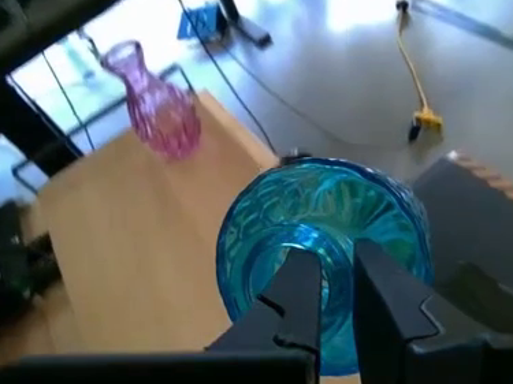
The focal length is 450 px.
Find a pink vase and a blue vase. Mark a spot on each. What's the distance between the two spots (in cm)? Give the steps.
Pink vase: pixel (162, 108), depth: about 39.7 cm
Blue vase: pixel (319, 204), depth: about 12.1 cm
Gap in the image plane: about 14.3 cm
Depth gap = 39.7 - 12.1 = 27.6 cm
Total distance = sqrt(gap in the image plane^2 + depth gap^2) = sqrt(14.3^2 + 27.6^2) = 31.1 cm
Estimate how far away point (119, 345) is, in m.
0.325
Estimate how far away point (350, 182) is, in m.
0.120
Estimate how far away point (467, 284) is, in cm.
78.2
